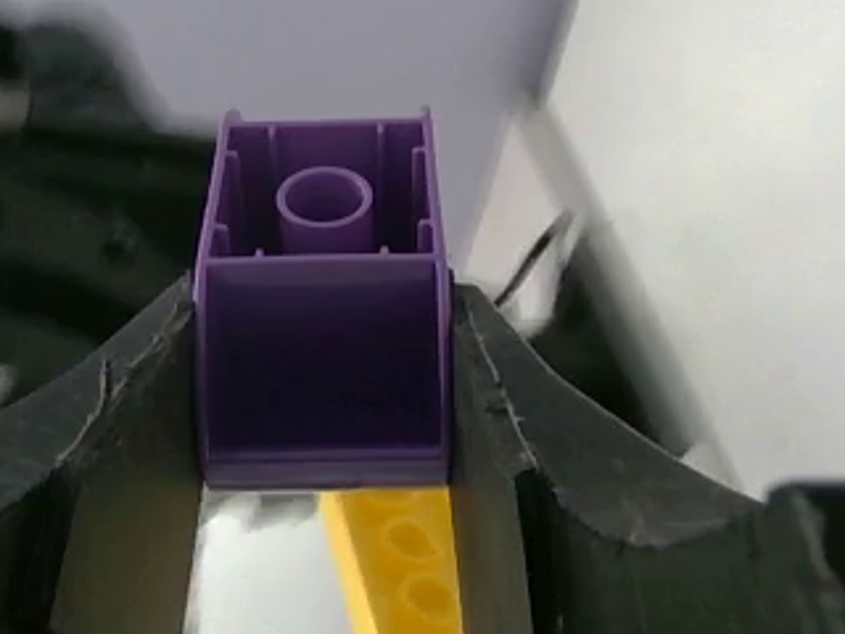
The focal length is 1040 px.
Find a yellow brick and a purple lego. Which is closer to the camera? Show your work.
Yellow brick: at (389, 537), depth ≈ 20.3 cm
Purple lego: at (320, 278), depth ≈ 13.0 cm
Compare the depths: 13.0 < 20.3
Answer: purple lego
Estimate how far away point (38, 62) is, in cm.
33.7
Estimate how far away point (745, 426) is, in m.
0.548
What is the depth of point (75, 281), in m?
0.269
